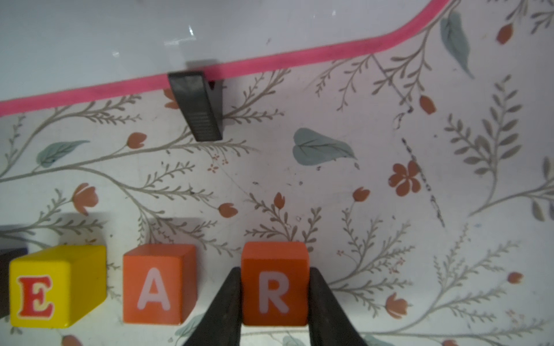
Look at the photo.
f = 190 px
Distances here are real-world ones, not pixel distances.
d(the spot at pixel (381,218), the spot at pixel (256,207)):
6.5 cm.
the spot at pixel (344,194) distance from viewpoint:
10.1 cm.
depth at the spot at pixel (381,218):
10.0 cm.
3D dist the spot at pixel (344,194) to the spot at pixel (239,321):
7.5 cm.
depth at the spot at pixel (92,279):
10.0 cm.
